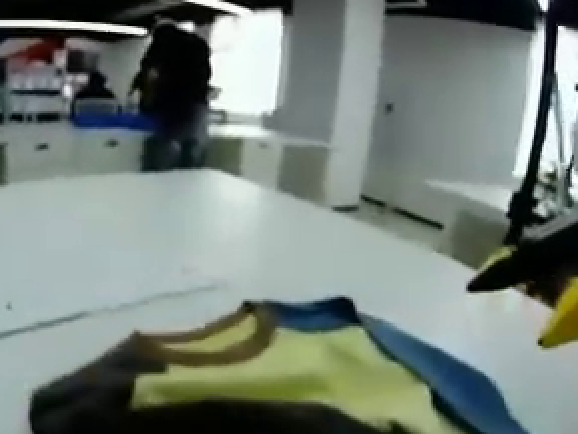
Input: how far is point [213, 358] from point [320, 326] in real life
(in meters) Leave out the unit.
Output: 0.12
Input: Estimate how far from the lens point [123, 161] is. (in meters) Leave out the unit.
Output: 2.28
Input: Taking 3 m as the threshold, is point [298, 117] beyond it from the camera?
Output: Yes
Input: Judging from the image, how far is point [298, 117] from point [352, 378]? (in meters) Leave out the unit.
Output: 4.40
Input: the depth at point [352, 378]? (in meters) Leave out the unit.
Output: 0.30
